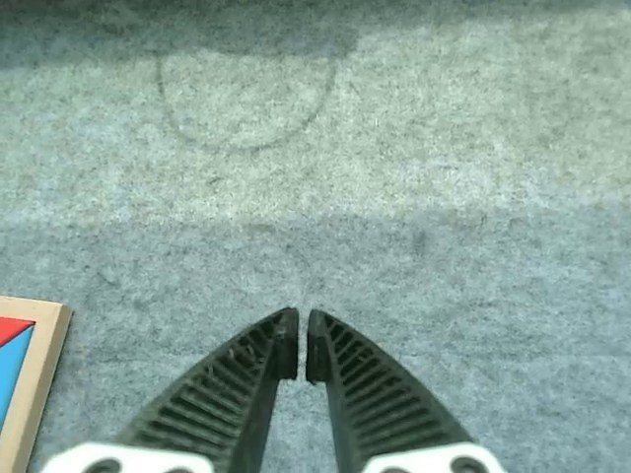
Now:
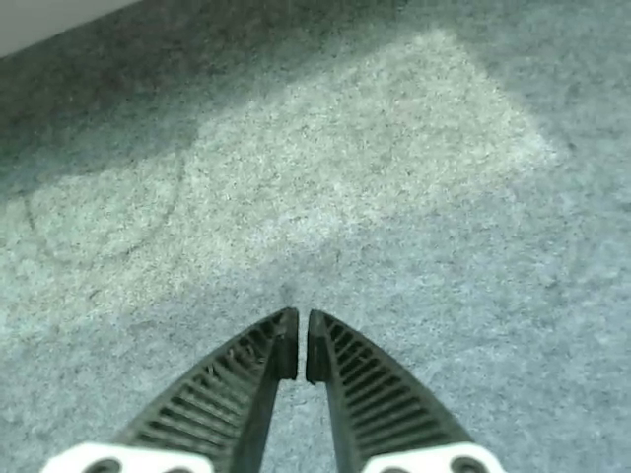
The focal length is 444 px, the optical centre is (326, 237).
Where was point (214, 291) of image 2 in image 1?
[343, 215]
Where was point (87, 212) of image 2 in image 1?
[221, 93]
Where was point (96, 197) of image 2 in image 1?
[233, 81]
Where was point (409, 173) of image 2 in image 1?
[580, 156]
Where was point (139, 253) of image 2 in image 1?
[269, 153]
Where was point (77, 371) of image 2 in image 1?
[185, 253]
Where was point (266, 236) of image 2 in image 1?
[410, 175]
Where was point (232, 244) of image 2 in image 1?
[370, 173]
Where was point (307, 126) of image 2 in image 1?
[478, 72]
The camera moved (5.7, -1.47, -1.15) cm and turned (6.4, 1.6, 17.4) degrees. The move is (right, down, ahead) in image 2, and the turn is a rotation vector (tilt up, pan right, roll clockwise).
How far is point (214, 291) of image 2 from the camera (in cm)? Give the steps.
Match in image 1: (343, 215)
Lens distortion: small
Corrected for the turn = (343, 215) rotated by (-6.4, -1.6, -17.4) degrees = (331, 262)
Disparity in x = 331 - 214 = 117 px
Pixels from centre = 331 - 326 = 5 px
Depth = (focal length * move right - pixels from centre * move ahead) / disparity = (444 * 5.7 - 5 * (-1.15)) / 117 = (2530.8 - (-5.75)) / 117 = 2536.55 / 117 = 21.7 cm
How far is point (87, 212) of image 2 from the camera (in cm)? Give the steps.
Match in image 1: (221, 93)
Lens distortion: small
Corrected for the turn = (221, 93) rotated by (-6.4, -1.6, -17.4) degrees = (180, 183)
Disparity in x = 180 - 87 = 93 px
Pixels from centre = 180 - 326 = -146 px
Depth = (focal length * move right - pixels from centre * move ahead) / disparity = (444 * 5.7 - (-146) * (-1.15)) / 93 = (2530.8 - 167.9) / 93 = 2362.9 / 93 = 25.4 cm
